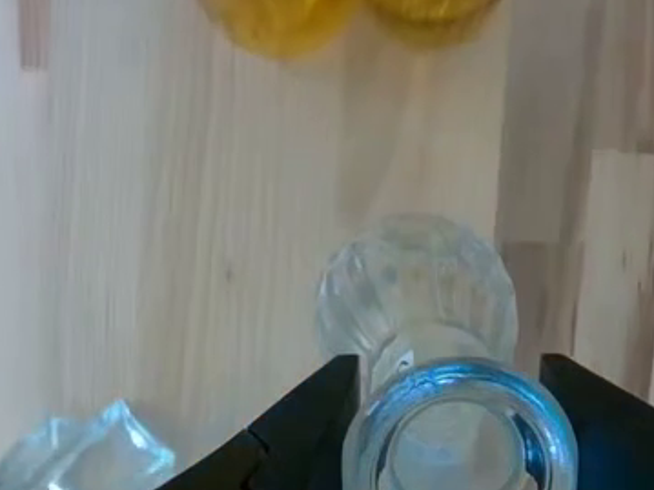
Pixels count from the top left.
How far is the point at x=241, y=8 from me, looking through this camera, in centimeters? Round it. 23
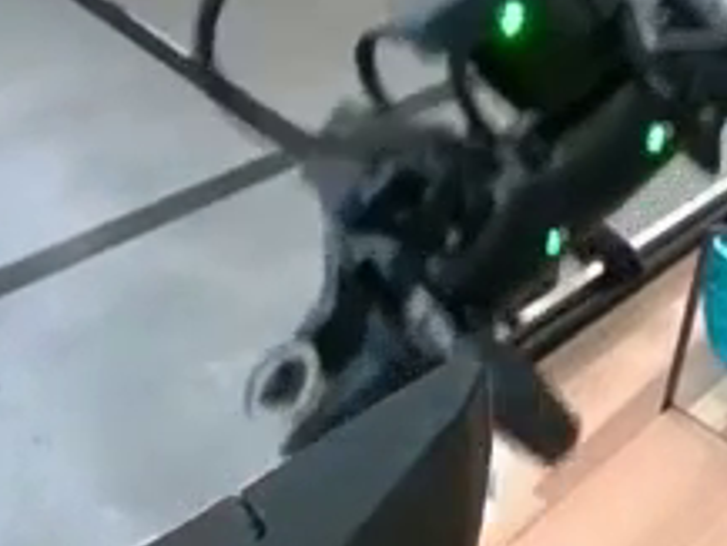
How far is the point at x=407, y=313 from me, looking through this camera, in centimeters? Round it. 43
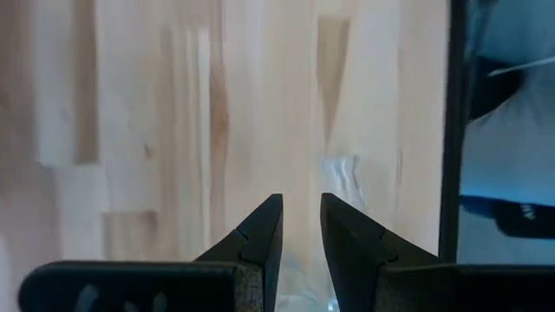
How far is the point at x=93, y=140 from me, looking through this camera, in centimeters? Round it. 22
